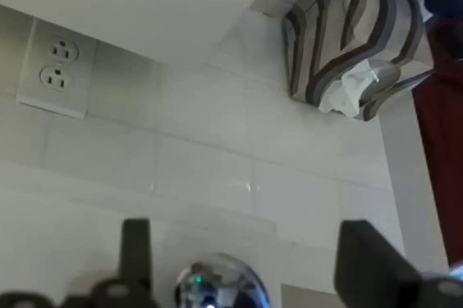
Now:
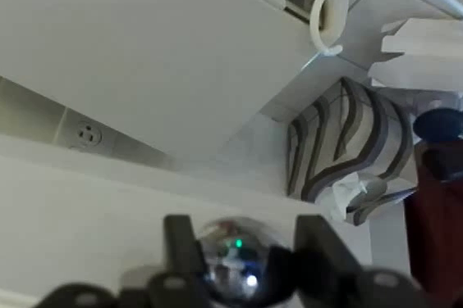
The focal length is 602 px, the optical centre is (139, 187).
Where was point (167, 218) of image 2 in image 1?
moved
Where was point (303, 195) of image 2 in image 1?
[308, 94]
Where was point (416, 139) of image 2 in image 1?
[427, 16]
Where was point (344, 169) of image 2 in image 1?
[353, 58]
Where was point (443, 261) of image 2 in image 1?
[441, 154]
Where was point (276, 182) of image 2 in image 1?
[275, 83]
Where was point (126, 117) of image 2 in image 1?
[104, 21]
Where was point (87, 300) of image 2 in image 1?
on the gripper
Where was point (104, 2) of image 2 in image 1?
out of view
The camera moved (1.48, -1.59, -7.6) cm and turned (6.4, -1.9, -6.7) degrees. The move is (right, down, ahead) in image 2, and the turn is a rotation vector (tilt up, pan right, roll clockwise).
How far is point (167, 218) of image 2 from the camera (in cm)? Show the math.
Same point in image 1: it moved, so can't triangulate
Depth by eye ≈ 16.2 cm
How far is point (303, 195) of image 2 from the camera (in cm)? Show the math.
Same point in image 1: (308, 94)
Lens distortion: small
Corrected for the turn = (308, 94) rotated by (-6.4, 1.9, 6.7) degrees = (334, 183)
Shift in x = 334 − 303 = 31 px
Pixels from centre = 334 − 139 = 195 px
Depth = (focal length × move right − pixels from centre × move ahead) ÷ shift = (602 × 1.48 − 195 × (-7.6)) ÷ 31 = (890.96 − (-1482)) ÷ 31 = 2372.96 ÷ 31 = 76.5 cm
